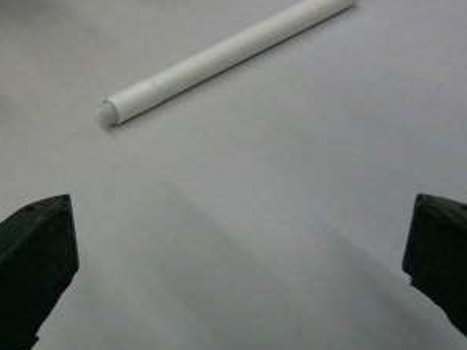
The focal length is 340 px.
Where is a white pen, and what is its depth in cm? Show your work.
Location: (229, 49)
Edge pixels: (221, 42), (233, 65)
Size in pixels = sqrt((233 - 221)^2 + (65 - 42)^2) = 26 px
Physical size ≈ 1.2 cm
Distance from the camera = focal length * physical size / size in pixels = 340 * 1.2 / 26 = 15.7 cm
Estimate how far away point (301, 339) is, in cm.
10.6
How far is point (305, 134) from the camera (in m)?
0.143
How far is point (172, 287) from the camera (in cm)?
11.9
